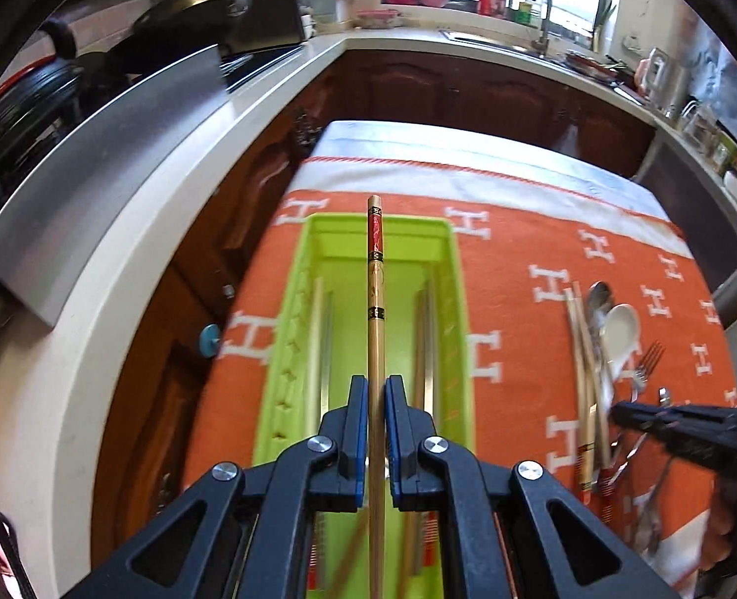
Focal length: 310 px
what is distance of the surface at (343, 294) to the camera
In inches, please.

9.9 inches.

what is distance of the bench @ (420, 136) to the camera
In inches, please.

16.5 inches.

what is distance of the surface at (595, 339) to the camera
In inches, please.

8.5 inches.

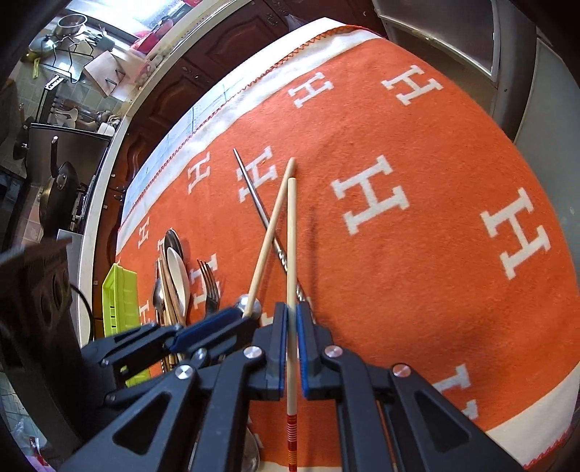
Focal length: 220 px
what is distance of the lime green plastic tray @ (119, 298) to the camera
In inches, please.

10.8 inches.

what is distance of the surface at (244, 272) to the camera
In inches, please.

7.4 inches.

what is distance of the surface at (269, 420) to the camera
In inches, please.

5.7 inches.

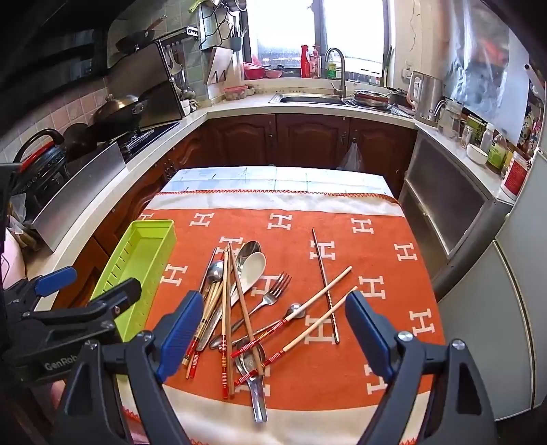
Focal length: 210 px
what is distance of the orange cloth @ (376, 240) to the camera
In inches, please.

15.2 inches.

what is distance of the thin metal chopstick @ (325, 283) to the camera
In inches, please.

12.7 inches.

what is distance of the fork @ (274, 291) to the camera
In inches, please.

12.6 inches.

